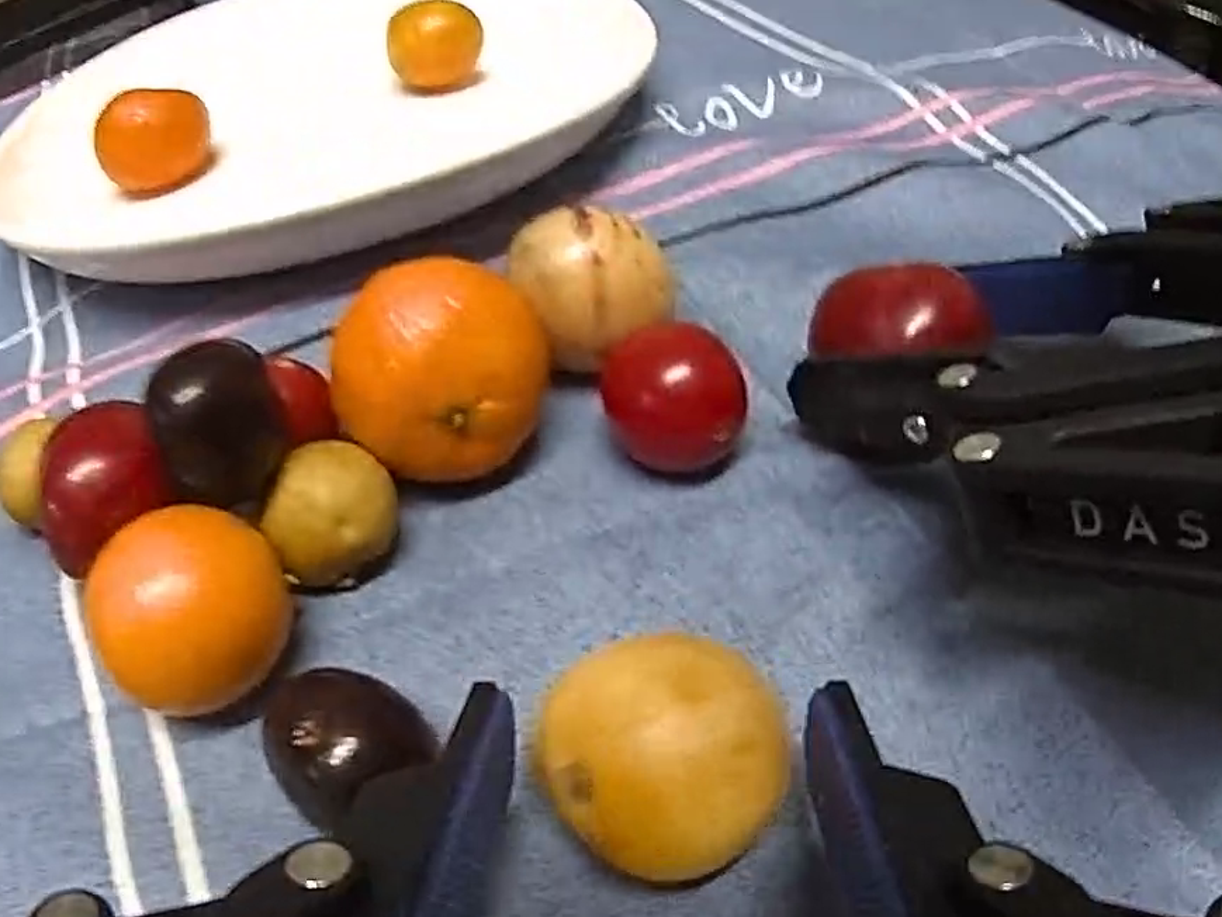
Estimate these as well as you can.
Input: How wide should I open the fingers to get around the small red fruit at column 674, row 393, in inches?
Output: 1.1 inches
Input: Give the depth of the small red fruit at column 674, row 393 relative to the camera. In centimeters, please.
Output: 17.0 centimeters
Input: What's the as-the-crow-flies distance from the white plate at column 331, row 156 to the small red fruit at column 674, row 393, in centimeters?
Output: 18.1 centimeters
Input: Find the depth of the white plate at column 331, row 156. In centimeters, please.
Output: 27.0 centimeters
